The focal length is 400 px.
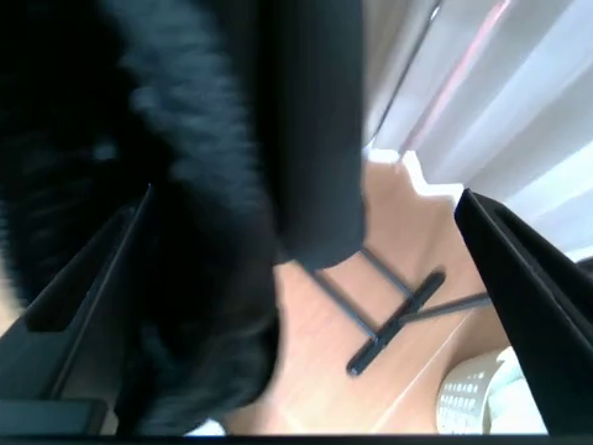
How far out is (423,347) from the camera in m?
1.184

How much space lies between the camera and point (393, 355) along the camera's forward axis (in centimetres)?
117.2

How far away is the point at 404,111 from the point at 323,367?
2.482ft

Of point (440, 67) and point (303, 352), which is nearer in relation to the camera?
point (440, 67)

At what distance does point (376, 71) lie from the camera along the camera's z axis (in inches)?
43.08

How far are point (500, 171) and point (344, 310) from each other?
0.582 m

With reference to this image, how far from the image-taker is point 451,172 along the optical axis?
4.008 ft

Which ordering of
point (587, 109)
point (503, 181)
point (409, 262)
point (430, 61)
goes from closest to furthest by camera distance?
point (587, 109) < point (430, 61) < point (503, 181) < point (409, 262)

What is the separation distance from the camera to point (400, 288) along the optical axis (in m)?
1.226

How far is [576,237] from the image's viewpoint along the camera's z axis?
1052 millimetres

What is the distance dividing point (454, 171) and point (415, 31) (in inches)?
18.72

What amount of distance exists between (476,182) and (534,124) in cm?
29.8

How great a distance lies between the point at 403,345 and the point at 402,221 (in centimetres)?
38.1

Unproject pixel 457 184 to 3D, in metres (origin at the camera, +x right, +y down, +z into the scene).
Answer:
(0.508, -0.119, 1.286)

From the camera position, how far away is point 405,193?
1.337 metres

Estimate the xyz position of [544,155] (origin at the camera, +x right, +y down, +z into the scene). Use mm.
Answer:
(564, -154, 931)

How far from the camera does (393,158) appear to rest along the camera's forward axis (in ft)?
4.483

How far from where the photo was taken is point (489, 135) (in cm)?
102.0

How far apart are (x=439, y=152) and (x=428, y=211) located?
22.2 cm

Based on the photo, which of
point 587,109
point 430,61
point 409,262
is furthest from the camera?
point 409,262

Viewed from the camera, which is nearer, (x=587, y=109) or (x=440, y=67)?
(x=587, y=109)

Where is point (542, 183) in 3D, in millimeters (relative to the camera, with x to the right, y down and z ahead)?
(585, -93, 970)

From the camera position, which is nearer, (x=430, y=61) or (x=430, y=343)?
(x=430, y=61)
